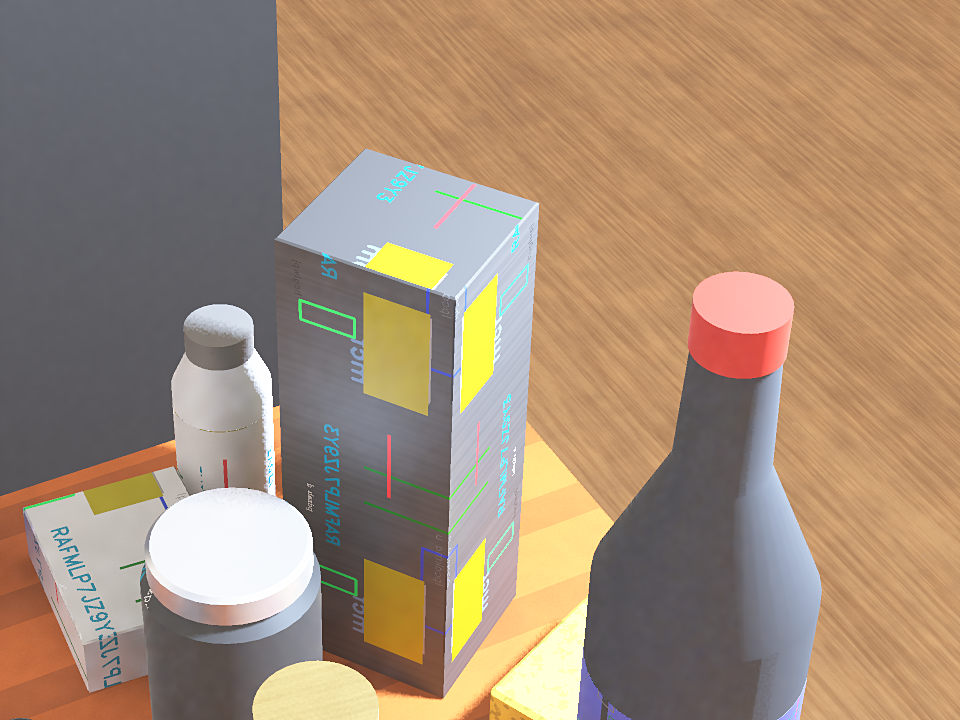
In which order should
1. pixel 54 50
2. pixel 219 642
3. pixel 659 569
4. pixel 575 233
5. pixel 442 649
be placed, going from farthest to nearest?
pixel 575 233 → pixel 54 50 → pixel 442 649 → pixel 219 642 → pixel 659 569

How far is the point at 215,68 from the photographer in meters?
1.237

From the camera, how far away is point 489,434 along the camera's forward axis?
0.873 meters

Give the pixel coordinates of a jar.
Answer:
(226, 602)

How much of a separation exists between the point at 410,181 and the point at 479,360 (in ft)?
0.246

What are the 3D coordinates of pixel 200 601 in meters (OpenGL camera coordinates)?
(-0.104, -0.090, -0.823)

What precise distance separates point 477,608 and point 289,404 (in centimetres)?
13.1

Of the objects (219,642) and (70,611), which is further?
(70,611)

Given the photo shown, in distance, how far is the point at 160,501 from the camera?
971 mm

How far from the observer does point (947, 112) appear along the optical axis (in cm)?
278.2

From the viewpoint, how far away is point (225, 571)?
833mm

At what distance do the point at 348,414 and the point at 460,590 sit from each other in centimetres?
9.8

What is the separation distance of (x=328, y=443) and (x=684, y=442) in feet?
0.746

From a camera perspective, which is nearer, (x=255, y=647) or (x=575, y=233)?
(x=255, y=647)

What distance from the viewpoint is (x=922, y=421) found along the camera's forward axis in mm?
2314

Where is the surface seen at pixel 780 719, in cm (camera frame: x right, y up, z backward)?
(9.9, -11.9, -72.7)

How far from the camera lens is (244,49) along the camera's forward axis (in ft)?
4.065

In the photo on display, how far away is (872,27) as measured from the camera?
2938 mm
